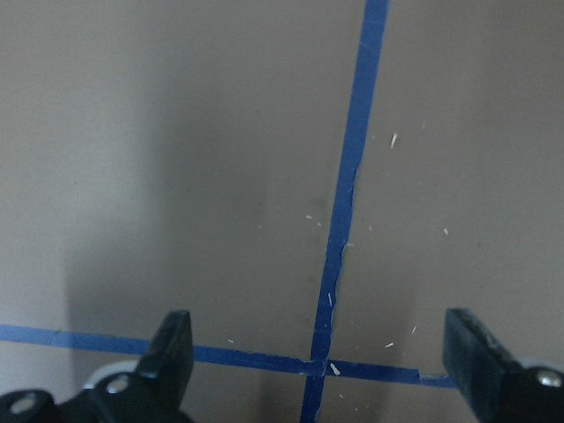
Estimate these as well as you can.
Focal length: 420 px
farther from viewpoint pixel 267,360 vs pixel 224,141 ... pixel 267,360
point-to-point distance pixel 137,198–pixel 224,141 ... 5 centimeters
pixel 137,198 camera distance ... 21 centimeters
